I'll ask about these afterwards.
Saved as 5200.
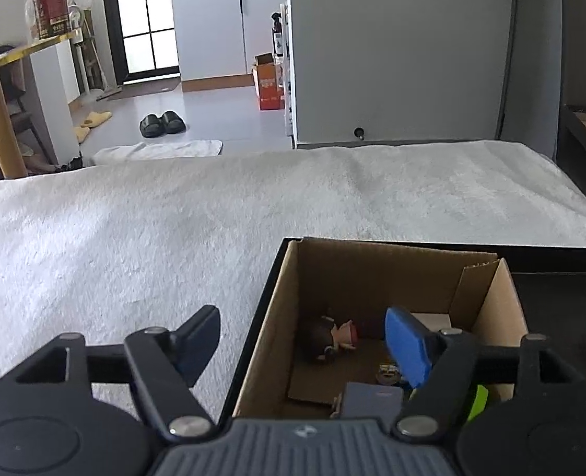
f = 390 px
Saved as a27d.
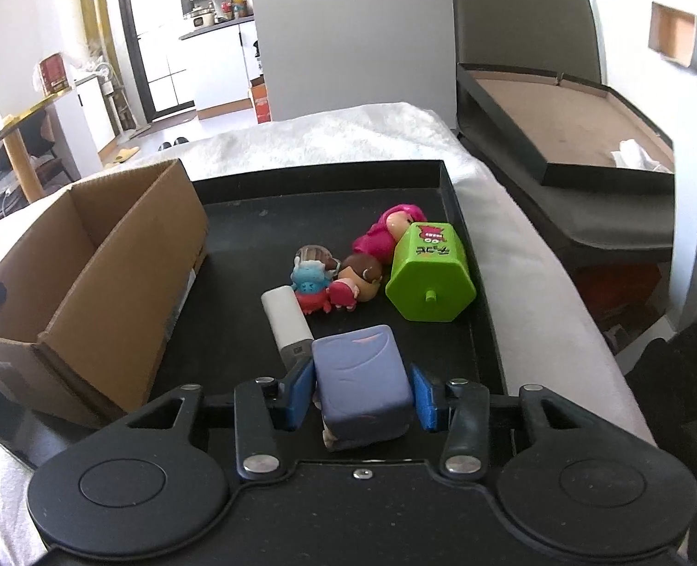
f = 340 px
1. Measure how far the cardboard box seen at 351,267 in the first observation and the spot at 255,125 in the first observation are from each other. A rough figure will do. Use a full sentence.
Measured point to point, the cardboard box seen at 351,267 in the first observation and the spot at 255,125 in the first observation are 1.7m apart.
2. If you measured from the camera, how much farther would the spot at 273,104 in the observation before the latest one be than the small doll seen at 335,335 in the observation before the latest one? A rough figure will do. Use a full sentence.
Along the viewing axis, the spot at 273,104 in the observation before the latest one lies beyond the small doll seen at 335,335 in the observation before the latest one by 1.7m.
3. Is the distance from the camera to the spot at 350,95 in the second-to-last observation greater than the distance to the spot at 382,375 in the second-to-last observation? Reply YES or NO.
YES
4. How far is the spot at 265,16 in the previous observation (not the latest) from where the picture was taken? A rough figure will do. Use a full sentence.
Relative to the camera, the spot at 265,16 in the previous observation (not the latest) sits at a depth of 2.1m.
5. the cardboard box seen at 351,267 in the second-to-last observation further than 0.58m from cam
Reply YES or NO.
NO
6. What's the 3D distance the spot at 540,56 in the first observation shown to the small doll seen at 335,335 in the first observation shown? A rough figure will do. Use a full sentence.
The straight-line distance between the spot at 540,56 in the first observation shown and the small doll seen at 335,335 in the first observation shown is 1.4m.
